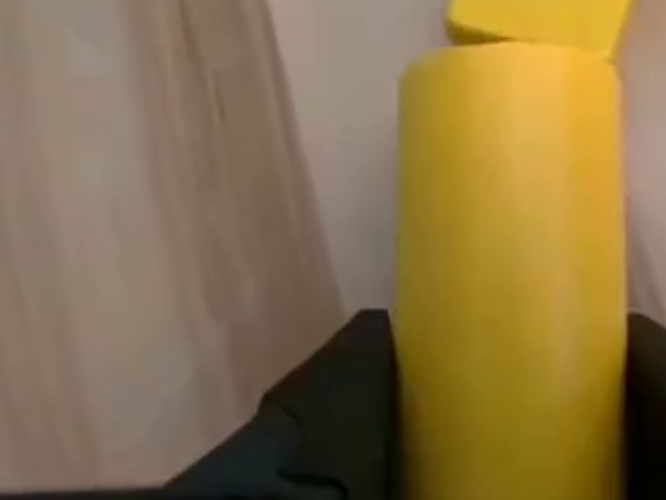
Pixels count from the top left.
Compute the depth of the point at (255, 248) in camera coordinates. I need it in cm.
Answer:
11.7 centimetres.
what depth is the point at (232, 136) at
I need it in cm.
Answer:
11.9 centimetres.
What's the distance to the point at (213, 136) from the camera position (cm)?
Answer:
12.0 centimetres.
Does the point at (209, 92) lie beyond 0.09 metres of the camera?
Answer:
Yes.
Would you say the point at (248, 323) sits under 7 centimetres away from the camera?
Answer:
No.
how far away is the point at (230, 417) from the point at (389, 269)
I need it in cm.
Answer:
3.2 centimetres.
